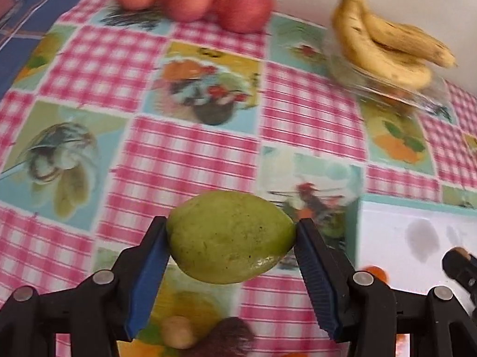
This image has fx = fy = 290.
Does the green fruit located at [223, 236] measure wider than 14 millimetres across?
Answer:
Yes
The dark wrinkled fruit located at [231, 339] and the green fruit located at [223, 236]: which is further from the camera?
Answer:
The dark wrinkled fruit
